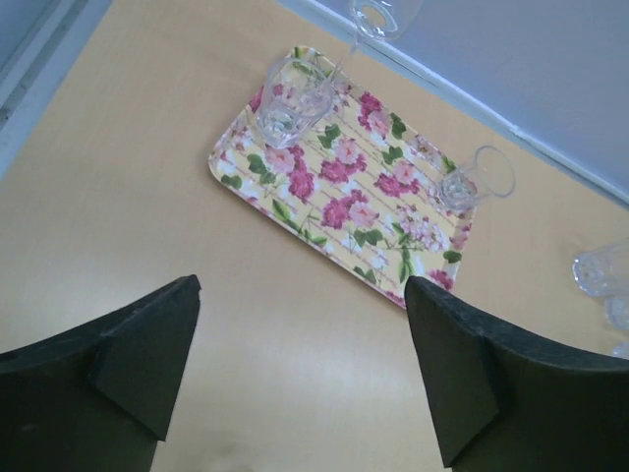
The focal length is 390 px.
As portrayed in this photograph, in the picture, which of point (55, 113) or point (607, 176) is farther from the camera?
point (607, 176)

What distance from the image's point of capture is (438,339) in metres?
0.11

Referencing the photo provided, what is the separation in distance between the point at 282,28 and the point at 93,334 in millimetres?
459

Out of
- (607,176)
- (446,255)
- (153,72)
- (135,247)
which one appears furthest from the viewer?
(607,176)

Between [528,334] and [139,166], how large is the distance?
338 millimetres

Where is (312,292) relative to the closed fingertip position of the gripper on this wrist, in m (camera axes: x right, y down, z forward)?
(0.001, 0.034, 0.228)

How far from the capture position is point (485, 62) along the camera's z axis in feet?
1.74

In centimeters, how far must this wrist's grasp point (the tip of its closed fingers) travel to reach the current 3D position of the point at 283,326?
21.8

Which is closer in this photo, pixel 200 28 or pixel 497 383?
pixel 497 383

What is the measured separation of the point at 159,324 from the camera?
0.11m

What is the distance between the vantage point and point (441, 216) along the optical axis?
1.564 ft

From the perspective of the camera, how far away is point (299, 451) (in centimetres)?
33.2

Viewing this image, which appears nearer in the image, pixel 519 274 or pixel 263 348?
pixel 263 348

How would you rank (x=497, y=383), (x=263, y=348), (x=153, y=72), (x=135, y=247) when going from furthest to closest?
(x=153, y=72)
(x=263, y=348)
(x=135, y=247)
(x=497, y=383)

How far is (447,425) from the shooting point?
0.11 meters

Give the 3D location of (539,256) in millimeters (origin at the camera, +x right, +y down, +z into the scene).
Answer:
(315, 21, 543)

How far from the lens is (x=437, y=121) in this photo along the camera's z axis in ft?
1.73

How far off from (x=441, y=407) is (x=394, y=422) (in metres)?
0.30

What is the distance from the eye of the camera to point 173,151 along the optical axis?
35.7cm

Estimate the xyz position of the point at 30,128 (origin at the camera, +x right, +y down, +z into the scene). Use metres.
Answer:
(-0.241, -0.095, 0.321)

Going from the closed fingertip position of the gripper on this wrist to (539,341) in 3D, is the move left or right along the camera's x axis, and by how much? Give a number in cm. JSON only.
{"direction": "right", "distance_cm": 5.4}

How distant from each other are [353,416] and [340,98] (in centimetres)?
34.8

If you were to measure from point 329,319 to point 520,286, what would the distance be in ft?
0.95

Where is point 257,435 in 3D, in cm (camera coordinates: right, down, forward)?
(-5.0, 16.3, 32.1)

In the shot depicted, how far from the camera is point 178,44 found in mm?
390

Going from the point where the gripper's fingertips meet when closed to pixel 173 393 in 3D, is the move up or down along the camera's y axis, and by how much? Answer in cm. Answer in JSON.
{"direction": "down", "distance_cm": 3.3}

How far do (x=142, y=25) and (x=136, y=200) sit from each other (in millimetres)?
187
